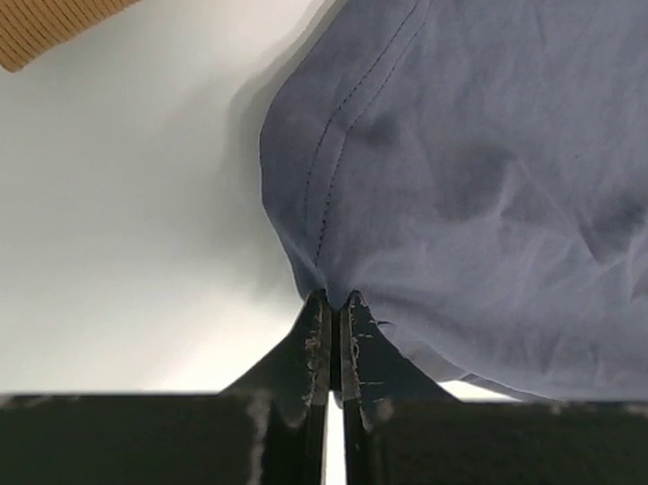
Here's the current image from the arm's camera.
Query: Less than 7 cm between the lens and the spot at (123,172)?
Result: No
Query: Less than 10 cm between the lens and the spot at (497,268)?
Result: No
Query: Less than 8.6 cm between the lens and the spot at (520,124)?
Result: No
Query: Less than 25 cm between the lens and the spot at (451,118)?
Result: Yes
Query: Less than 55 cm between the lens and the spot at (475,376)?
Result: Yes
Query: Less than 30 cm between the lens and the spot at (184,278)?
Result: Yes
